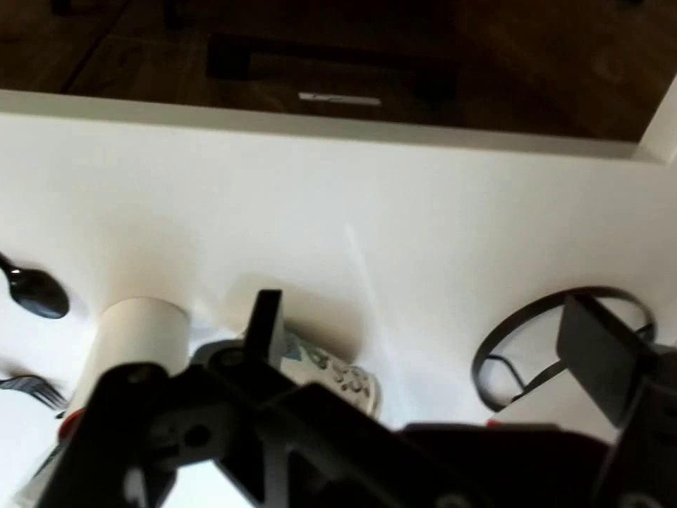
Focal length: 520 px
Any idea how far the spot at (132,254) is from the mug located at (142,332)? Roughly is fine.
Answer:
Roughly 2 inches
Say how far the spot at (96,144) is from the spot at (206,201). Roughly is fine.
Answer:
Roughly 3 inches
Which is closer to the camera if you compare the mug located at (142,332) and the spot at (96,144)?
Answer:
The spot at (96,144)
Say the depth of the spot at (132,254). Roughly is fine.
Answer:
Roughly 15 inches
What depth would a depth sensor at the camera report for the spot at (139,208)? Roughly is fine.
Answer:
Roughly 14 inches
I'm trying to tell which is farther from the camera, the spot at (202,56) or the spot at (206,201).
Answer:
The spot at (202,56)
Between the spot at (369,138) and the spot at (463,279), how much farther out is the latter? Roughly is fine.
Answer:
Roughly 4 inches
